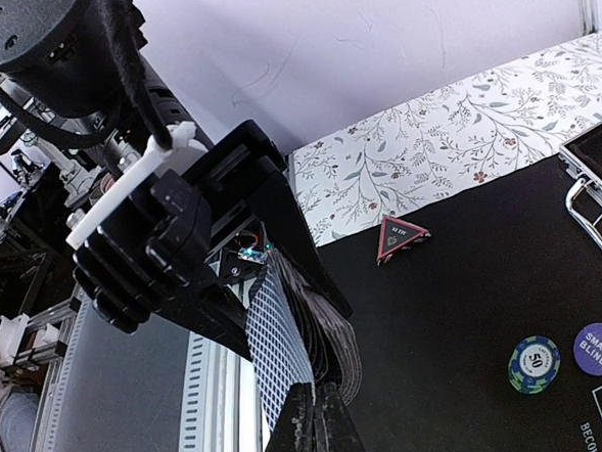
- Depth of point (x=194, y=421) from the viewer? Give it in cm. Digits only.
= 35
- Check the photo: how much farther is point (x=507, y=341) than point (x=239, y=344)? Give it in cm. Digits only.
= 10
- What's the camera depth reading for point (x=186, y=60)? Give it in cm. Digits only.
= 55
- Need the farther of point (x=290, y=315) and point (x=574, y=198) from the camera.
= point (x=574, y=198)
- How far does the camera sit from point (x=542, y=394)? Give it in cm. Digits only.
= 21
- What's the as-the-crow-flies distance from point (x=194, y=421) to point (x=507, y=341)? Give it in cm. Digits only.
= 34
